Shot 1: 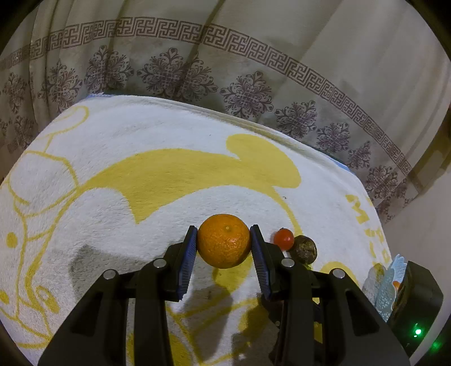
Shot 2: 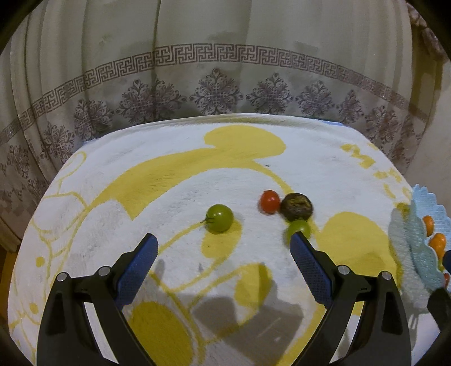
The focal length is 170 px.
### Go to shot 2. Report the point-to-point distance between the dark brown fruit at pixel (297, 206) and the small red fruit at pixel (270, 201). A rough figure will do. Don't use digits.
three centimetres

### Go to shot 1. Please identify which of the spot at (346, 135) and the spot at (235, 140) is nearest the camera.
the spot at (235, 140)

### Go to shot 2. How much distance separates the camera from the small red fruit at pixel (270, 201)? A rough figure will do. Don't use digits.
twenty centimetres

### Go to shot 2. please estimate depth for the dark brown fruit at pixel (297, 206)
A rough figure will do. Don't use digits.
nineteen centimetres

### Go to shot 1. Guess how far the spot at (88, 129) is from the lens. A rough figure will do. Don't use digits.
twenty centimetres

